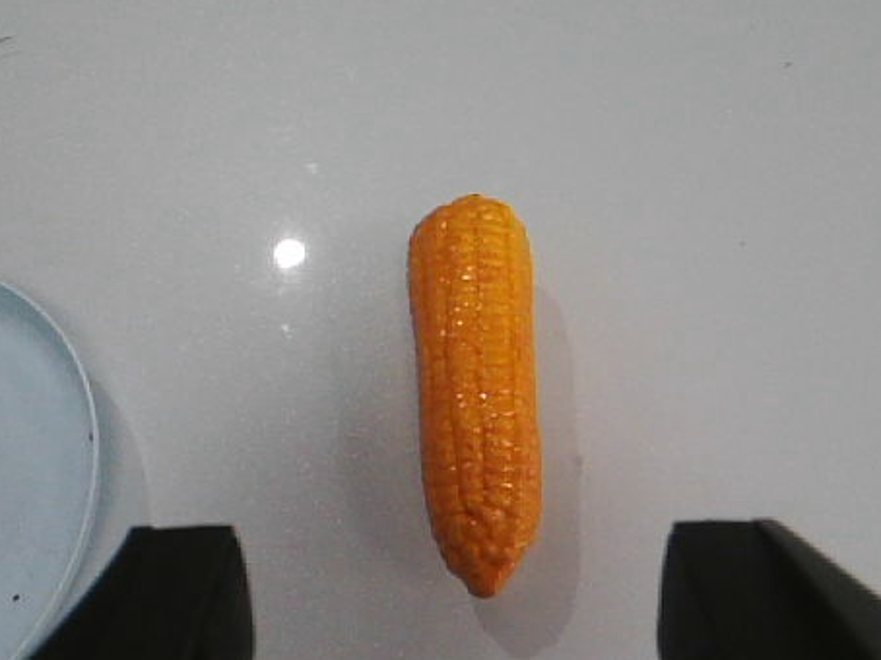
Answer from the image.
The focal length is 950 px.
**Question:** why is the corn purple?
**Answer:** It's not purple, it's orange-yellow.

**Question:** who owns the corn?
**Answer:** The photo can't show who owns it.

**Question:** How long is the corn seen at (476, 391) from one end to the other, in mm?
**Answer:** I'd put the corn seen at (476, 391) at 135 mm.

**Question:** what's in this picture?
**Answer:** An orange-yellow ear of corn, possibly a toy, lies on a shiny light grey surface between two dark gripper fingers, with part of a pale round dish at the left edge.

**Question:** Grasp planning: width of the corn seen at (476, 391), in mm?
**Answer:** 39 mm or so.

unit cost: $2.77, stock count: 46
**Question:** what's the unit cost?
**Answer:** The unit cost is $2.77.

